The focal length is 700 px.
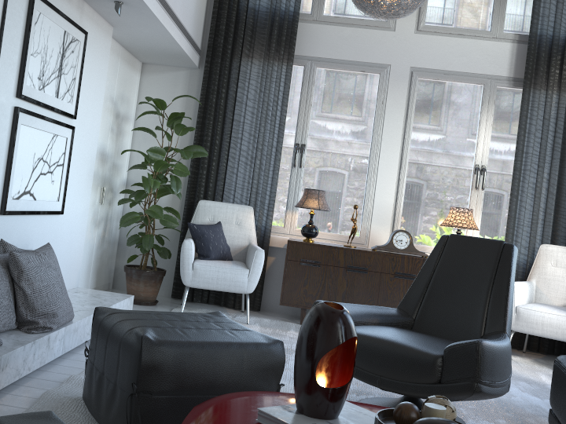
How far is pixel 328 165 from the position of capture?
564 cm

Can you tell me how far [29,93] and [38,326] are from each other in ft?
3.75

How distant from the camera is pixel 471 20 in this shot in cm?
559

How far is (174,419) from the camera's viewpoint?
7.50ft

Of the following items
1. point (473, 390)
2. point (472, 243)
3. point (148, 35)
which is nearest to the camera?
point (473, 390)

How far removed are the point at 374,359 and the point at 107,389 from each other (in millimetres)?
1097

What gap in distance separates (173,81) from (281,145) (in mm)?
1065

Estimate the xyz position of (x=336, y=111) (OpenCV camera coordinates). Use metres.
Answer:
(0.43, -0.81, 5.64)

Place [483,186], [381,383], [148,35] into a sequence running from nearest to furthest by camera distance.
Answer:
[381,383] → [148,35] → [483,186]

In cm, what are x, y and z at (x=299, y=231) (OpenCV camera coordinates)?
(13, 15, 563)

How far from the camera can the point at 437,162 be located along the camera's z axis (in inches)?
221

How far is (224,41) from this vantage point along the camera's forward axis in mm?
5550

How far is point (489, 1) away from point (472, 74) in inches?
23.7

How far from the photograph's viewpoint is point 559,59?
214 inches

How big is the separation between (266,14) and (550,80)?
87.8 inches

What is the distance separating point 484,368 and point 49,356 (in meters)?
1.84

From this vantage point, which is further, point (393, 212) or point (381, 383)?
point (393, 212)

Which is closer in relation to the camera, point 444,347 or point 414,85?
point 444,347

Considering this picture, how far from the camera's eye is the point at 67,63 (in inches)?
149

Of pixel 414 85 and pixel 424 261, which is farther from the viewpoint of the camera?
pixel 414 85

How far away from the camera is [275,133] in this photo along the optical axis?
554 centimetres

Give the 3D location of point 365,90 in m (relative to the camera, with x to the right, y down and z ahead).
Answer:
(0.67, -0.98, 5.63)

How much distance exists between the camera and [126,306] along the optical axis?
4343mm
